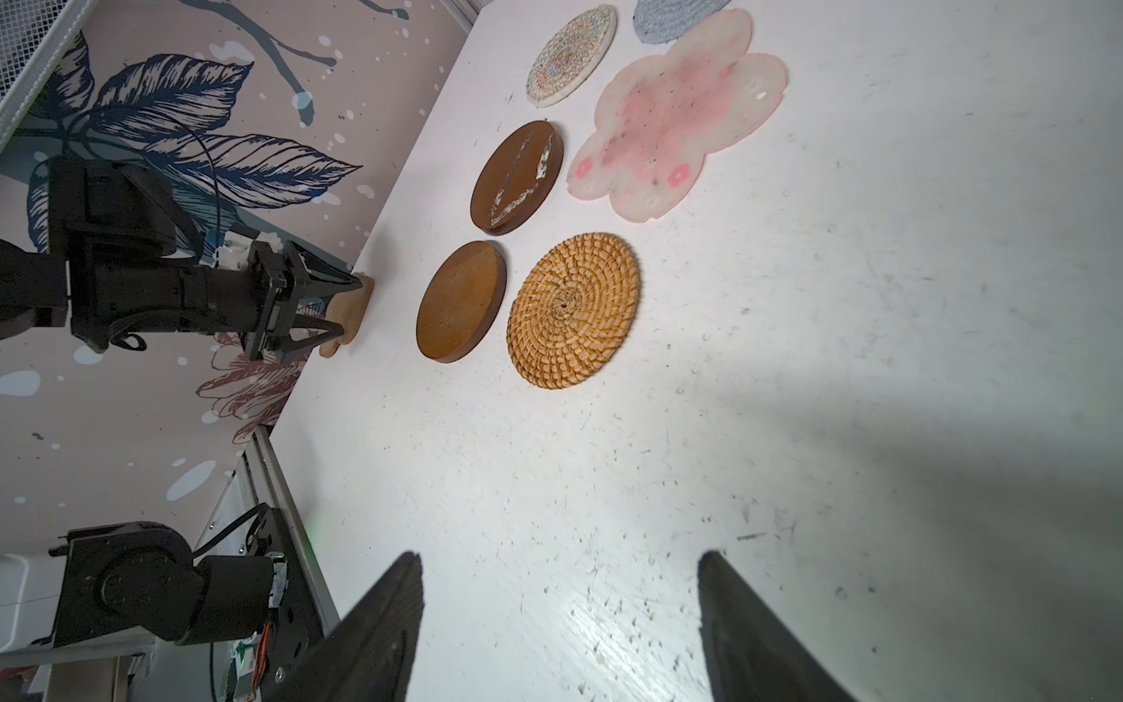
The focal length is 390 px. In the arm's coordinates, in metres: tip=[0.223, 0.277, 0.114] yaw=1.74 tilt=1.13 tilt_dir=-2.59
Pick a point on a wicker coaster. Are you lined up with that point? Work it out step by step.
Wicker coaster: at (579, 296)
Where the gripper would land if lowered straight down: (710, 577)
Error right in the image ≈ -0.054 m
Error up in the image ≈ 0.155 m
Image right, in the arm's axes = (cos(yaw), sin(yaw)) = (cos(1.74), sin(1.74)) = (-0.168, 0.986)
Image up, in the arm's axes = (-sin(yaw), cos(yaw)) = (-0.986, -0.168)
Move = error right × image right + error up × image up = -0.054 × (-0.168, 0.986) + 0.155 × (-0.986, -0.168) = (-0.144, -0.079) m
Goal = tip + move = (0.223, 0.277) + (-0.144, -0.079) = (0.079, 0.198) m
Distance to move = √((-0.144)² + (-0.079)²) = 0.164 m
Lined up (within 0.02 m)? 0.164 ≥ 0.02, so no
